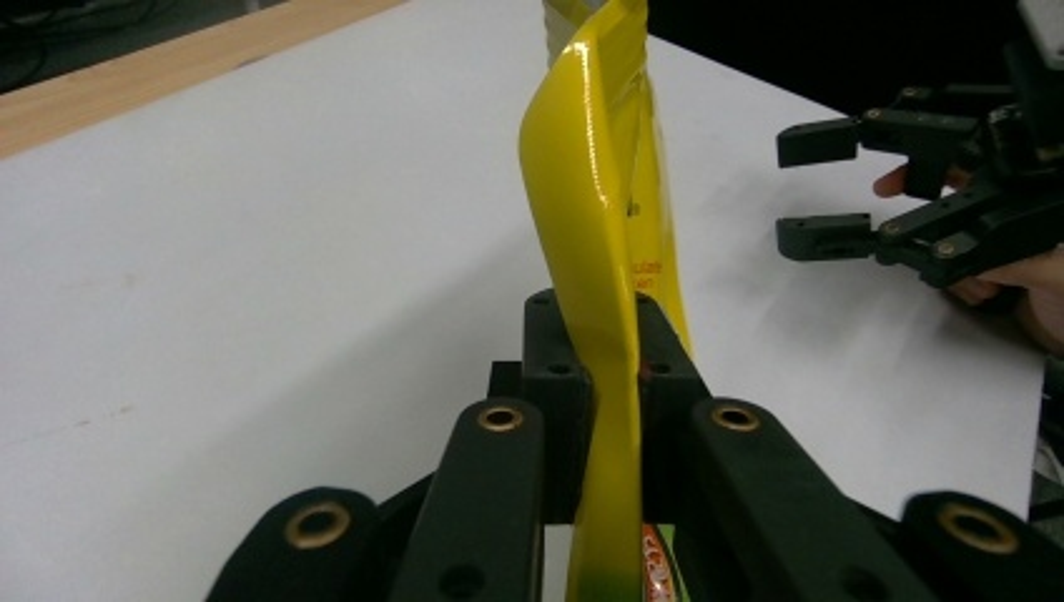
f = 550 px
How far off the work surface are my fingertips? 4.6 inches
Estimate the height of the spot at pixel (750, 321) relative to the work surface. 0.0 inches
